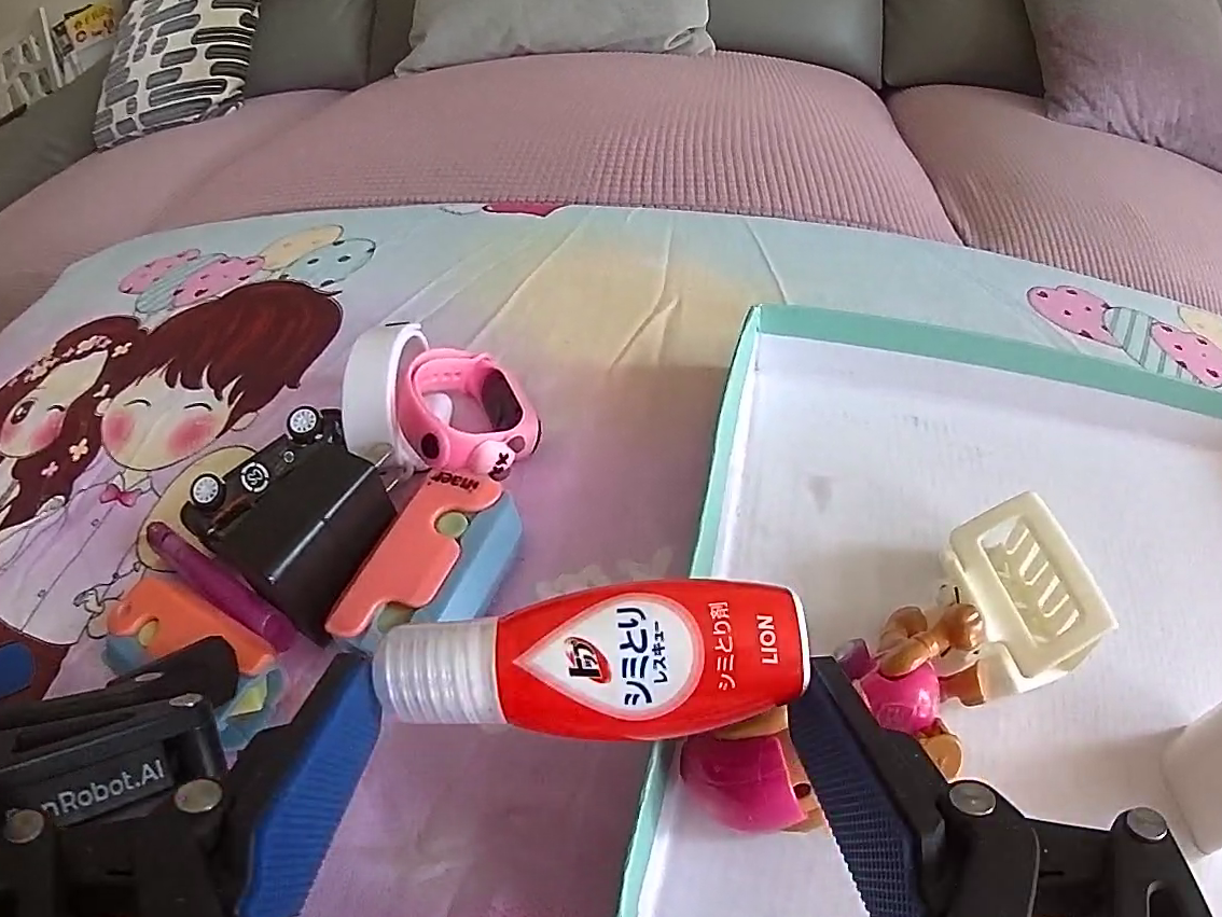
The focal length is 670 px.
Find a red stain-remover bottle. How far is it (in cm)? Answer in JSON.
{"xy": [658, 660], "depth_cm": 10.4}
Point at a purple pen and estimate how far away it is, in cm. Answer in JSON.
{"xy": [209, 578], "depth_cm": 19.9}
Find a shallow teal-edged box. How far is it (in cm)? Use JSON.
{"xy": [999, 353], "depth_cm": 21.5}
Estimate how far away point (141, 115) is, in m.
0.811
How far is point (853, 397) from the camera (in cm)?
23.8
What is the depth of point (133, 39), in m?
0.759
